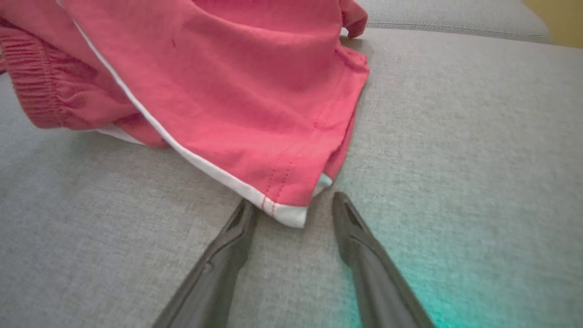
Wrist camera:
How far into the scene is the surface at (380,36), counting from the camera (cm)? Approximately 21.2 centimetres.
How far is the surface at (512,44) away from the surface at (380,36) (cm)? Around 12.7 centimetres.
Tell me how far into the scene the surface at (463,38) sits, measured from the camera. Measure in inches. The camera is 8.2 inches from the surface at (463,38).
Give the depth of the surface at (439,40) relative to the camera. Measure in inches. About 8.2 inches from the camera.
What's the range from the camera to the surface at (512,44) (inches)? Roughly 8.0 inches from the viewpoint.
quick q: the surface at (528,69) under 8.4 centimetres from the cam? No.
